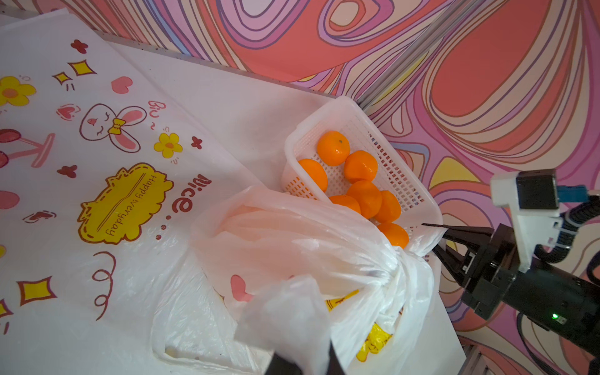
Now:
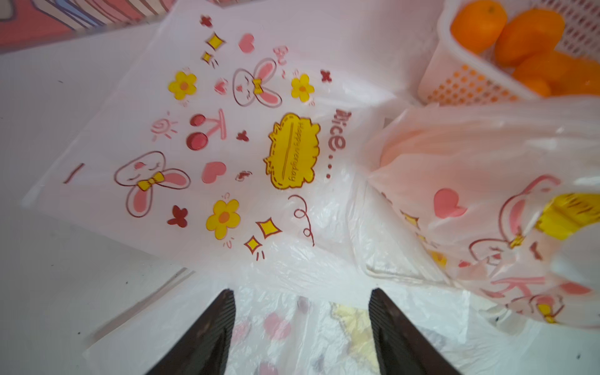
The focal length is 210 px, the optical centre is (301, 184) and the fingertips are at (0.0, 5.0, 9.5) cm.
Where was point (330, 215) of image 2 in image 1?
[144, 281]
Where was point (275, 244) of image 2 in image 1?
[34, 314]
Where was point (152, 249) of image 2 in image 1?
out of view
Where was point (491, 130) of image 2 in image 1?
[292, 221]
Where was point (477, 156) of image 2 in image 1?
[269, 249]
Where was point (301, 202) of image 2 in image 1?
[110, 261]
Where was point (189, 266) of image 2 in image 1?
out of view
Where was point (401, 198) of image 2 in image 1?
[213, 275]
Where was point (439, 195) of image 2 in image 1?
[233, 279]
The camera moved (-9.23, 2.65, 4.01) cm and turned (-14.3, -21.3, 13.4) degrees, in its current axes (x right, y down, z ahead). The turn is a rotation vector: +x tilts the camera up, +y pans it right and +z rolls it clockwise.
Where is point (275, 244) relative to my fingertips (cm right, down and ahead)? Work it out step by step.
Same point in image 1: (34, 314)
Lens distortion: small
Without the rotation = (34, 314) rotated by (14.3, 21.3, -13.4) degrees = (210, 257)
Parallax in x = 210 − 275 = -65 px
Pixels from centre = 210 − 301 = -91 px
Depth = (focal length × move right − pixels from centre × move ahead) ÷ parallax = (210 × (-9.23) − (-91) × 4.01) ÷ (-65) = (-1938.3 − (-364.91)) ÷ (-65) = -1573.39 ÷ (-65) = 24.2 cm
Right of the camera ≈ -3.0 cm
Down from the camera ≈ 6.5 cm
From the fingertips = (right, down, depth) − fingertips = (-3.0, 6.5, 24.2) − (0.0, 5.0, 9.5) = (-3.0, 1.5, 14.7) cm
Would closing now pinch that exact spot? no
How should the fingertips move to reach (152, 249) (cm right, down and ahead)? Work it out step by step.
Same point in image 1: out of view, so can't triangulate
Estimated depth ≈ 22.2 cm
Right of the camera ≈ -15.8 cm
Down from the camera ≈ 6.5 cm
From the fingertips = (right, down, depth) − fingertips = (-15.8, 6.5, 22.2) − (0.0, 5.0, 9.5) = (-15.8, 1.5, 12.7) cm
Would closing now pinch that exact spot? no
